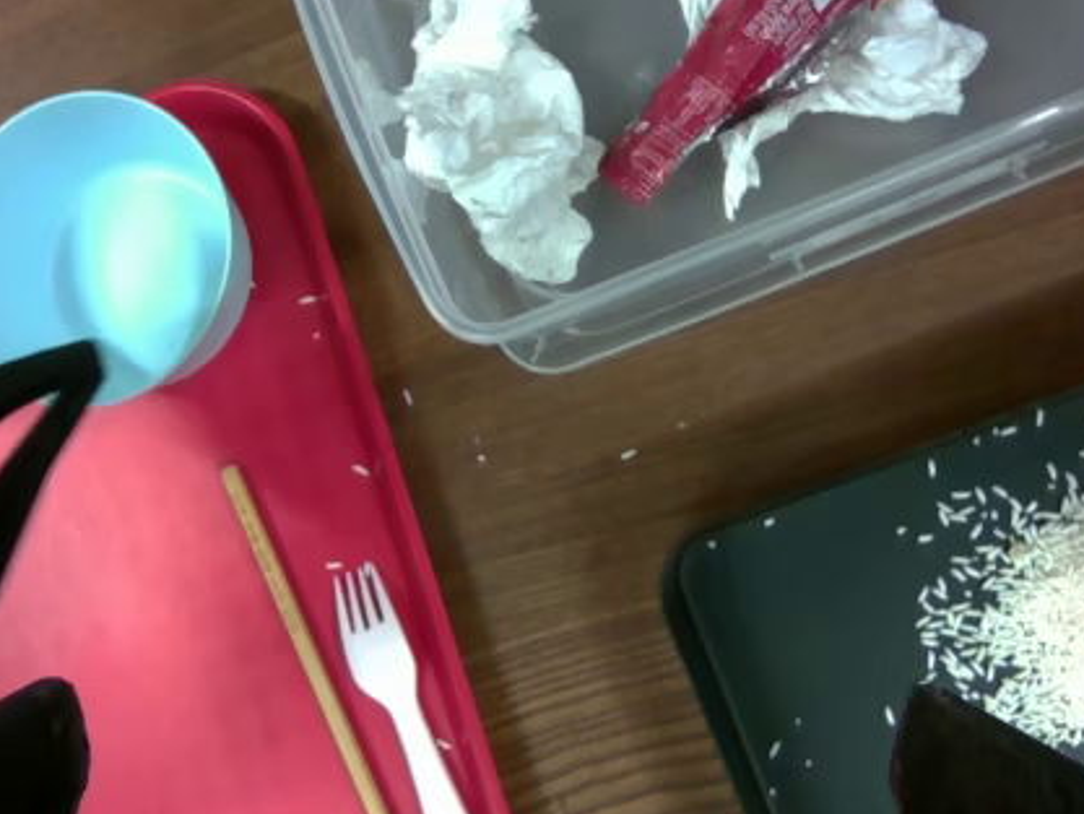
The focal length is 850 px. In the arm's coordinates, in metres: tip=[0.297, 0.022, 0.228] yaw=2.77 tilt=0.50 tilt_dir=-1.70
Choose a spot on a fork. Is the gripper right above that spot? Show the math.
Fork: pixel (373, 633)
Spot straight below the gripper: (569, 535)
Offset right in the image: about -0.076 m
Offset up in the image: about -0.039 m
Image right, in the arm's axes = (cos(yaw), sin(yaw)) = (cos(2.77), sin(2.77)) = (-0.932, 0.363)
Image up, in the arm's axes = (-sin(yaw), cos(yaw)) = (-0.363, -0.932)
Move = offset right * image right + offset up * image up = -0.076 * (-0.932, 0.363) + (-0.039) * (-0.363, -0.932) = (0.085, 0.009) m
Goal = tip + move = (0.297, 0.022) + (0.085, 0.009) = (0.382, 0.031) m
Distance to move = sqrt(0.085^2 + 0.009^2) = 0.085 m
Lined up (within 0.02 m)? 0.085 >= 0.02, so no
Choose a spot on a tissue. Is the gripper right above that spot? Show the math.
Tissue: pixel (500, 152)
Spot straight below the gripper: (569, 535)
Offset right in the image: about -0.022 m
Offset up in the image: about 0.136 m
Image right, in the arm's axes = (cos(yaw), sin(yaw)) = (cos(2.77), sin(2.77)) = (-0.932, 0.363)
Image up, in the arm's axes = (-sin(yaw), cos(yaw)) = (-0.363, -0.932)
Move = offset right * image right + offset up * image up = -0.022 * (-0.932, 0.363) + 0.136 * (-0.363, -0.932) = (-0.029, -0.135) m
Goal = tip + move = (0.297, 0.022) + (-0.029, -0.135) = (0.268, -0.113) m
Distance to move = sqrt((-0.029)^2 + (-0.135)^2) = 0.138 m
Lined up (within 0.02 m)? 0.138 >= 0.02, so no
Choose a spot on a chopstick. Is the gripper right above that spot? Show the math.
Chopstick: pixel (245, 508)
Spot straight below the gripper: (569, 535)
Offset right in the image: about -0.131 m
Offset up in the image: about 0.009 m
Image right, in the arm's axes = (cos(yaw), sin(yaw)) = (cos(2.77), sin(2.77)) = (-0.932, 0.363)
Image up, in the arm's axes = (-sin(yaw), cos(yaw)) = (-0.363, -0.932)
Move = offset right * image right + offset up * image up = -0.131 * (-0.932, 0.363) + 0.009 * (-0.363, -0.932) = (0.119, -0.056) m
Goal = tip + move = (0.297, 0.022) + (0.119, -0.056) = (0.416, -0.034) m
Distance to move = sqrt(0.119^2 + (-0.056)^2) = 0.132 m
Lined up (within 0.02 m)? 0.132 >= 0.02, so no
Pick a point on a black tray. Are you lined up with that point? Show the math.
Black tray: pixel (794, 612)
Spot straight below the gripper: (569, 535)
Offset right in the image: about 0.084 m
Offset up in the image: about -0.027 m
Image right, in the arm's axes = (cos(yaw), sin(yaw)) = (cos(2.77), sin(2.77)) = (-0.932, 0.363)
Image up, in the arm's axes = (-sin(yaw), cos(yaw)) = (-0.363, -0.932)
Move = offset right * image right + offset up * image up = 0.084 * (-0.932, 0.363) + (-0.027) * (-0.363, -0.932) = (-0.068, 0.056) m
Goal = tip + move = (0.297, 0.022) + (-0.068, 0.056) = (0.229, 0.078) m
Distance to move = sqrt((-0.068)^2 + 0.056^2) = 0.088 m
Lined up (within 0.02 m)? 0.088 >= 0.02, so no
